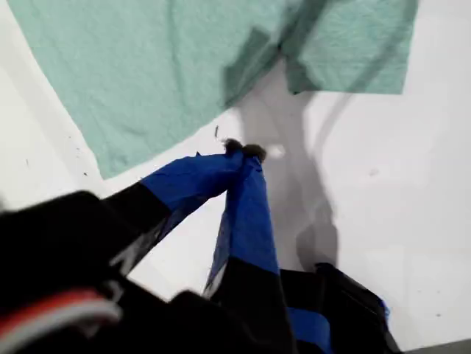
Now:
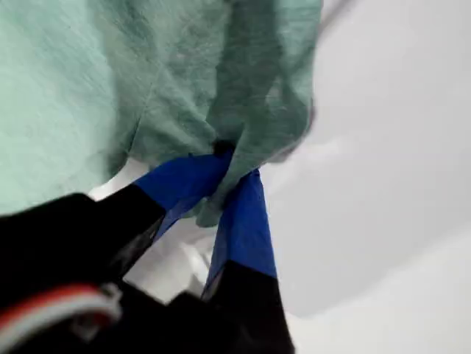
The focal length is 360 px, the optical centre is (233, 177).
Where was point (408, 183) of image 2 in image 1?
out of view
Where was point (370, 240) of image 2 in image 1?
out of view
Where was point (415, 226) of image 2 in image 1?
out of view
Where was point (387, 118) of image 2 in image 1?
out of view
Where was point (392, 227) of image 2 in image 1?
out of view
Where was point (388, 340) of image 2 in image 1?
out of view
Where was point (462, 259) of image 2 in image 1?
out of view
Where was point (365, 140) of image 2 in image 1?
out of view
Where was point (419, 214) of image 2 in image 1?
out of view
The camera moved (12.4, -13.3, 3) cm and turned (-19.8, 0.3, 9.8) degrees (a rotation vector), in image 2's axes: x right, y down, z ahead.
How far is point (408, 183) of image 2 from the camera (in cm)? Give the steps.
In image 1: out of view, so can't triangulate
Estimated depth: about 20.3 cm
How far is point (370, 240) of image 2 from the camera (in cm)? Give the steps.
In image 1: out of view, so can't triangulate
Estimated depth: about 23.8 cm
